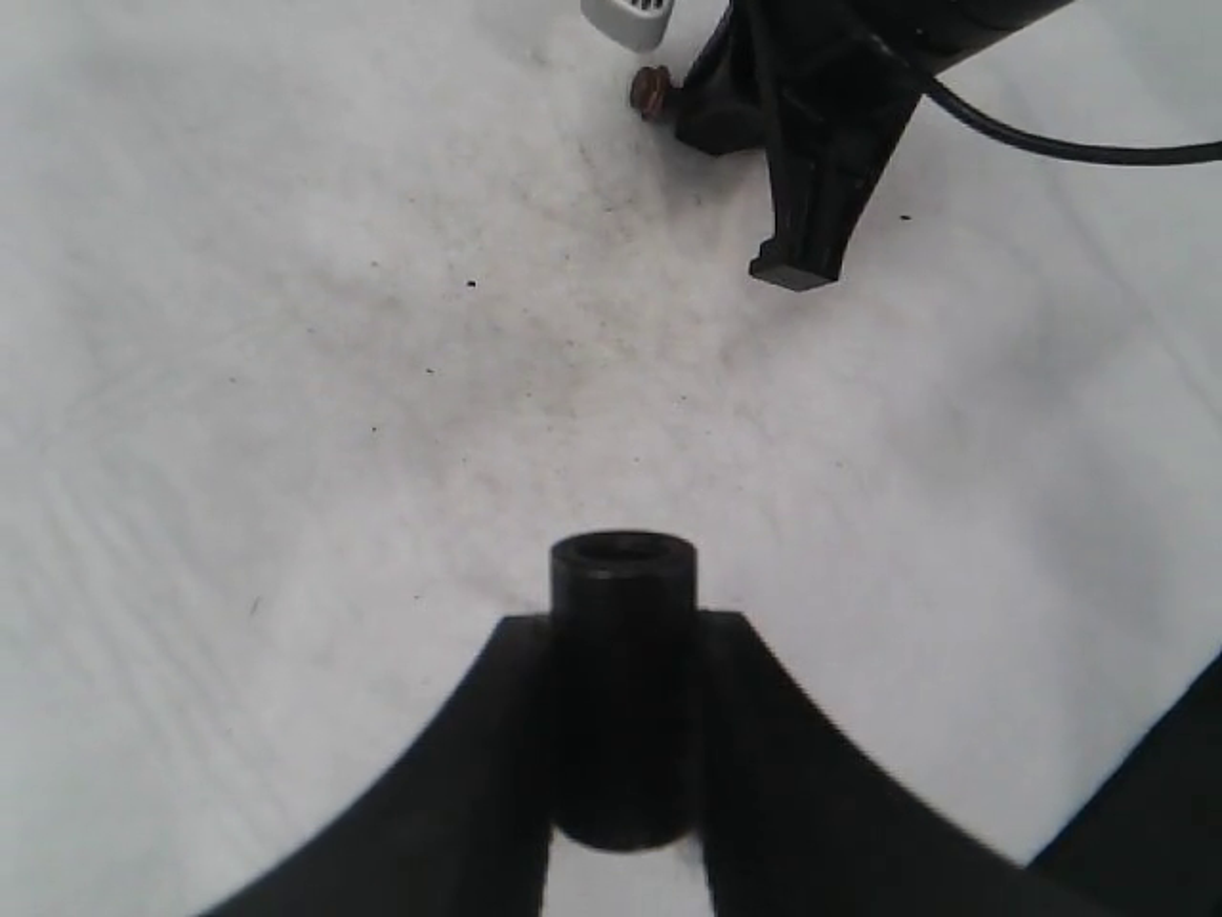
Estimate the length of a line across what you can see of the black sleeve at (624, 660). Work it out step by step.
Actual size: about 3.7 cm
Edge pixels: (624, 532), (624, 851)
Apparent size = 851 - 532 = 319 px
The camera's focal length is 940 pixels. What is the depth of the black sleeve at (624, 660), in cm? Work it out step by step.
Distance from the camera = focal length * actual size / apparent size = 940 * 3.7 / 319 = 10.9 cm
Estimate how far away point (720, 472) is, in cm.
33.4
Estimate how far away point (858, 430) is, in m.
0.354
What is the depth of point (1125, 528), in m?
0.382
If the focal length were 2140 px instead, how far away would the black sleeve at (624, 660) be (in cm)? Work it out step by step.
Distance from the camera = focal length * actual size / apparent size = 2140 * 3.7 / 319 = 24.8 cm
